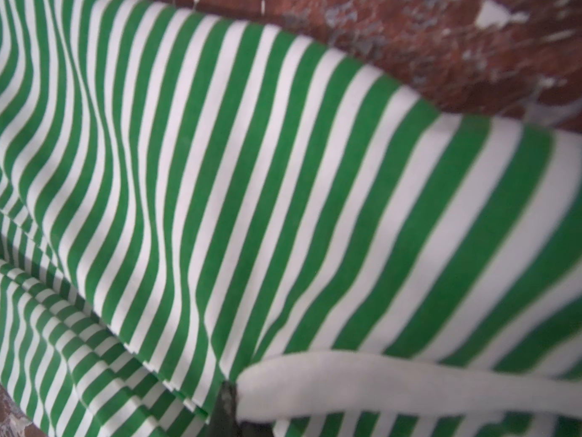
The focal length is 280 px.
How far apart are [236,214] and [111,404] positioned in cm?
8.7

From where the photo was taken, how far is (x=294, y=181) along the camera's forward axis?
85 mm

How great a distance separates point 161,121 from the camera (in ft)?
0.29

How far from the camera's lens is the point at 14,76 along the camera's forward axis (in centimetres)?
10.1

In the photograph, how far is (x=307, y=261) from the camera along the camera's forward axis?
0.287ft

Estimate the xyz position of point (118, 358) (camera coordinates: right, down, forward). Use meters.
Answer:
(-0.073, 0.055, 0.106)

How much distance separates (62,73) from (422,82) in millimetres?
122

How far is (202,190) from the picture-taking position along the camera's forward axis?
0.290 feet

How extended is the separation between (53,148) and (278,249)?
10.1 centimetres

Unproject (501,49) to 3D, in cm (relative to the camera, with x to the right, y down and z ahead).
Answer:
(4.8, -3.7, 7.9)

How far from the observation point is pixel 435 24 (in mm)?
81

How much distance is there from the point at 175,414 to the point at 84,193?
0.09 metres

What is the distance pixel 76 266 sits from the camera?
3.98 inches

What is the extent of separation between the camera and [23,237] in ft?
0.37

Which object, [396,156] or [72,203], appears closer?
[396,156]

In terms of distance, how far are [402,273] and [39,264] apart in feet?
0.49

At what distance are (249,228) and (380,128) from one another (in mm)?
44

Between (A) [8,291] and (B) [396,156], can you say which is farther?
(A) [8,291]

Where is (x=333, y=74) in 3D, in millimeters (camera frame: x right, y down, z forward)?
(10, -35, 80)

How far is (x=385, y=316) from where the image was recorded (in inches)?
3.35

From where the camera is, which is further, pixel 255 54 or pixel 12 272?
pixel 12 272
